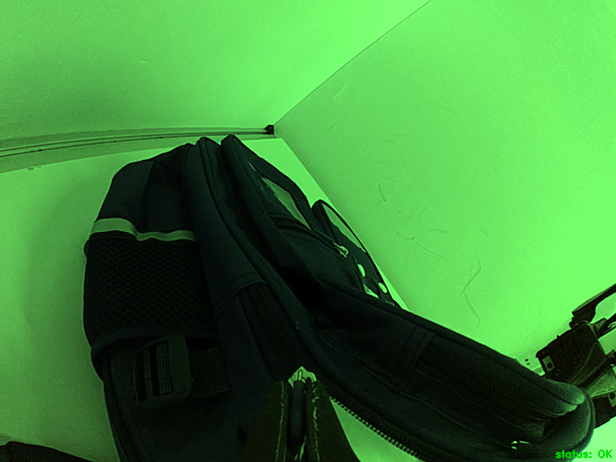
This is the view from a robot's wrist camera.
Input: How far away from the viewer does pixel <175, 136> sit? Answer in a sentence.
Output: Pixel <175, 136> has a depth from the camera of 45.2 cm.
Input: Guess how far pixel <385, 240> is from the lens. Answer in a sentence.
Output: Seen from the camera, pixel <385, 240> lies at a depth of 81.2 cm.
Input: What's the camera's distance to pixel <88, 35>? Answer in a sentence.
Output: From the viewpoint of this photo, pixel <88, 35> is 20.5 cm away.
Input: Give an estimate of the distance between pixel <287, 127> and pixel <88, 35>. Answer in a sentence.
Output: As the crow flies, pixel <287, 127> to pixel <88, 35> is 63.2 cm.
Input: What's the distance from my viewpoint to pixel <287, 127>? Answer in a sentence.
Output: From the viewpoint of this photo, pixel <287, 127> is 81.3 cm away.
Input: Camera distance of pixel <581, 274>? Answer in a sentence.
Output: Pixel <581, 274> is at a depth of 65.9 cm.
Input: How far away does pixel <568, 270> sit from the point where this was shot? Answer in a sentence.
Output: Pixel <568, 270> is at a depth of 67.2 cm.
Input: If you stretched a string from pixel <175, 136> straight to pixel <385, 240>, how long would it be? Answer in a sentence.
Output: Measured in 3D, the distance from pixel <175, 136> to pixel <385, 240> is 56.6 cm.
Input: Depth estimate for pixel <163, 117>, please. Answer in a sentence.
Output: As far as I can tell, pixel <163, 117> is 42.3 cm from the camera.
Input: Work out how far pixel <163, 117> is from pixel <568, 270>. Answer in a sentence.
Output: Pixel <568, 270> lies at a distance from pixel <163, 117> of about 99.1 cm.
